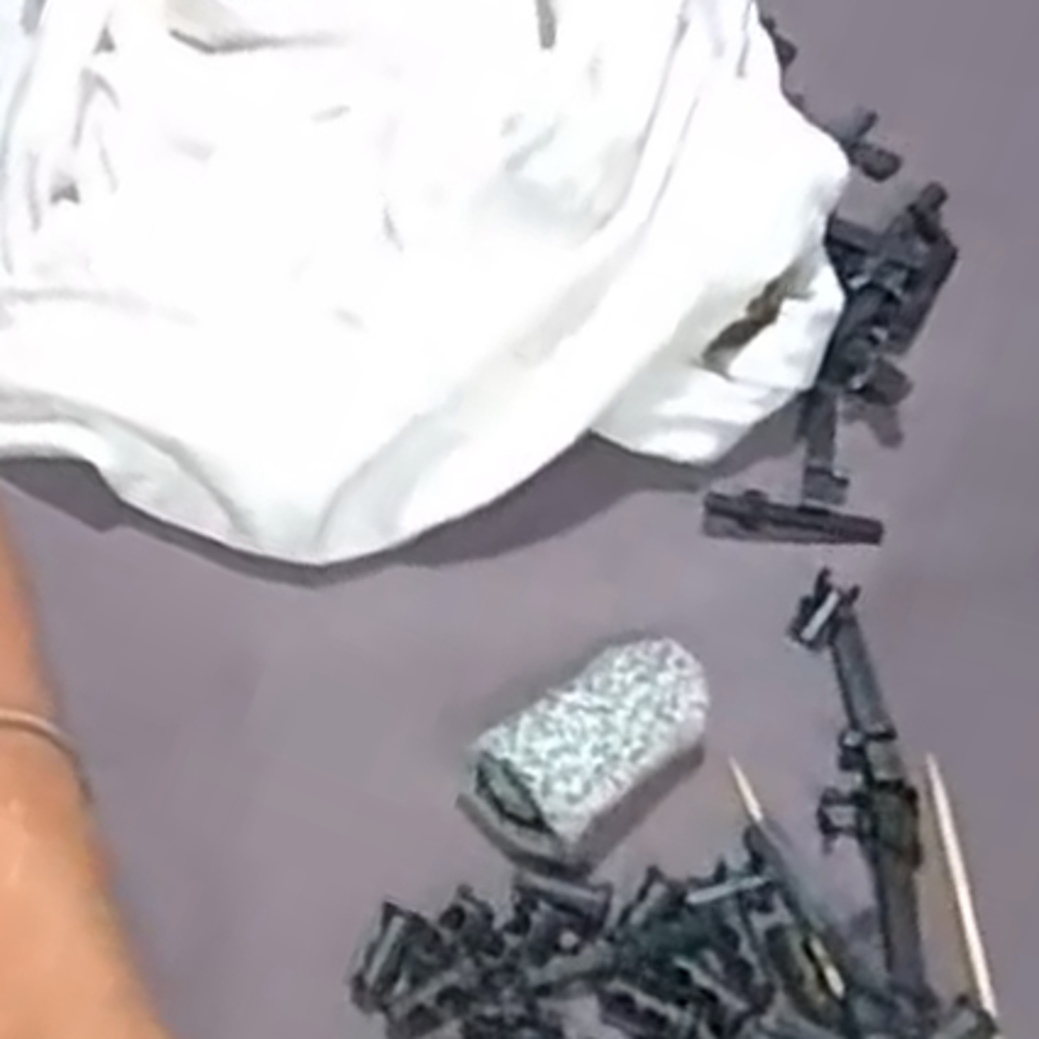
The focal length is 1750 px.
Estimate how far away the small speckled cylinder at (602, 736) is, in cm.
32.0
